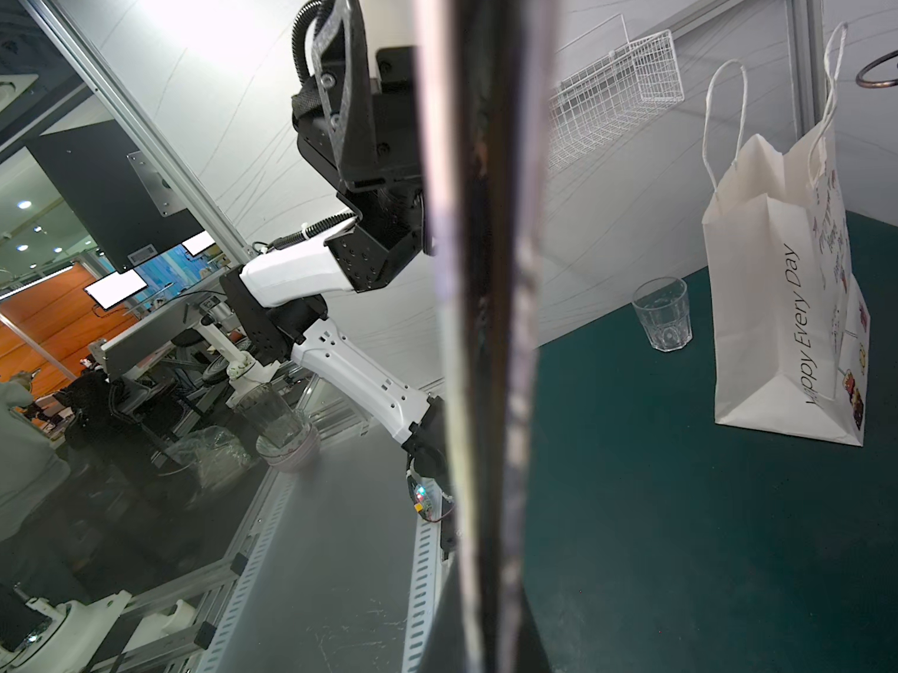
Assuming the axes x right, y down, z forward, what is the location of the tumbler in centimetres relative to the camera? 29.5, -3.4, 63.0
